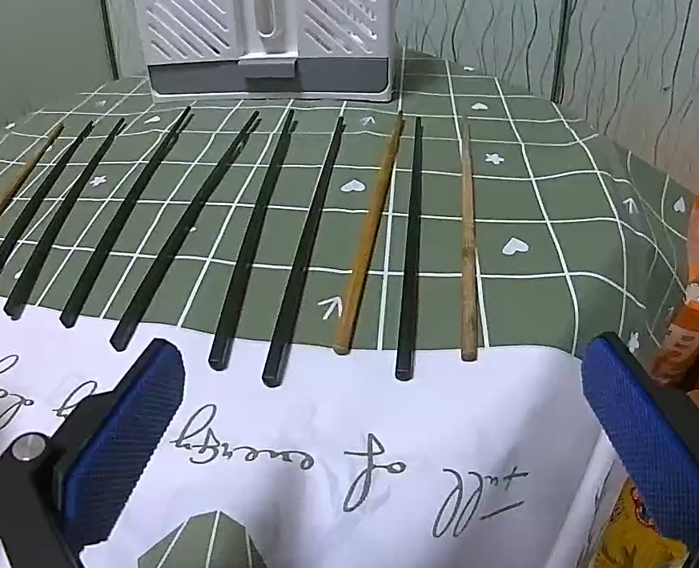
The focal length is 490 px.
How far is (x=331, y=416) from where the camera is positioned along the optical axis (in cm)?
19.2

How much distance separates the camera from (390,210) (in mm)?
293

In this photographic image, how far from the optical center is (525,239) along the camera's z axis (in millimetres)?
270

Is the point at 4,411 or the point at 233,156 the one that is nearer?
the point at 4,411

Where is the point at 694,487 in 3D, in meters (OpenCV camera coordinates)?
(0.055, 0.036, 0.062)

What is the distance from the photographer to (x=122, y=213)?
298 millimetres

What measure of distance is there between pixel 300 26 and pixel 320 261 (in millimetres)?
231

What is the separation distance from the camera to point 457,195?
304mm

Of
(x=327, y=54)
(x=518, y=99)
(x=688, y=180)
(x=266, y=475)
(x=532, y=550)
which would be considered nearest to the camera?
(x=266, y=475)

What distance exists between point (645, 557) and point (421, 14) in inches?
30.76

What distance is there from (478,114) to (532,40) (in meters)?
0.34

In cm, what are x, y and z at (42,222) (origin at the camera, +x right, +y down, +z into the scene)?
(-21.6, -3.5, 29.6)

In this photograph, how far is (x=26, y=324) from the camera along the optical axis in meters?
0.23

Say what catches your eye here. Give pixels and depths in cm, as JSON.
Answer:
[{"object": "desk", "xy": [548, 210], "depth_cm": 28.9}]

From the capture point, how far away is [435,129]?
0.37 m

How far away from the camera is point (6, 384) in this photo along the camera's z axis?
0.20 metres

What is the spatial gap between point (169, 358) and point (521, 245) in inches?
8.42

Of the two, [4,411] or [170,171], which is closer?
[4,411]
